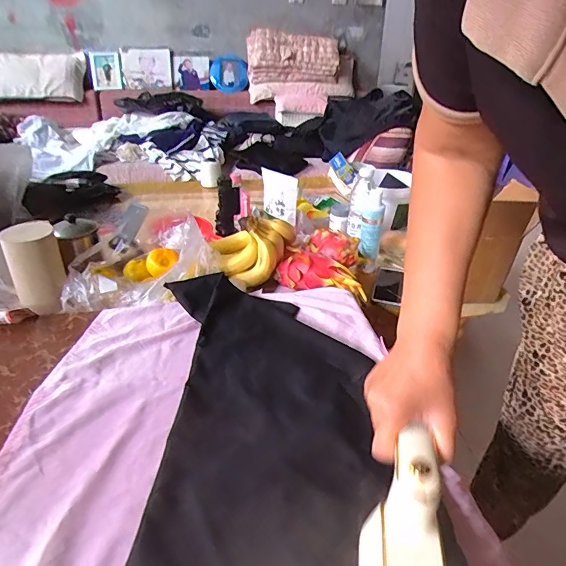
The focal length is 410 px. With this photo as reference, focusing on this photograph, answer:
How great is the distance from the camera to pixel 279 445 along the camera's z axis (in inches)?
18.98

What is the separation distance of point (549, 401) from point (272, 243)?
0.540 m

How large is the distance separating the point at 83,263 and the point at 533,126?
0.776m

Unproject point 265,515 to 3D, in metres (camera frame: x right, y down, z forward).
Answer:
(-0.018, 0.233, 0.409)

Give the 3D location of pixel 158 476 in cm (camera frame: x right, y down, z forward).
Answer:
(-13.6, 21.0, 44.4)

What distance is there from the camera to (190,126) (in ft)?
6.876

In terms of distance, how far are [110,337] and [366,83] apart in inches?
89.93

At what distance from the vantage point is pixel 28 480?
456mm

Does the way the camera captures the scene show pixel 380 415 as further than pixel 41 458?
No

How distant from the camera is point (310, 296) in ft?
2.579

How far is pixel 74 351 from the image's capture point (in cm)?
63.5

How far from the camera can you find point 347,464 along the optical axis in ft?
1.520

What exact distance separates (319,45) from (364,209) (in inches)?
78.41

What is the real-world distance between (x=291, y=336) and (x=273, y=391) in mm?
121

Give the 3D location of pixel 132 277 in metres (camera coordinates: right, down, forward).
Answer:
(-0.309, -0.012, 0.841)

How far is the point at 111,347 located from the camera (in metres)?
0.641

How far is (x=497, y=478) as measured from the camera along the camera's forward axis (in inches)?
29.01

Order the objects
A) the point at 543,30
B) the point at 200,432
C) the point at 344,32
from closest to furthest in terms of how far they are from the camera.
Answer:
the point at 543,30
the point at 200,432
the point at 344,32

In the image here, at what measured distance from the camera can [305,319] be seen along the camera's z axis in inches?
28.09

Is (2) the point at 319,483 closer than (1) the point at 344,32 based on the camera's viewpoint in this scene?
Yes

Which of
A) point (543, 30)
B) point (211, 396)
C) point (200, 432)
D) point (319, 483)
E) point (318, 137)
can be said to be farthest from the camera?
point (318, 137)

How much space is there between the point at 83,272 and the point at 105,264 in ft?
0.154

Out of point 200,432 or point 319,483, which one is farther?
point 200,432
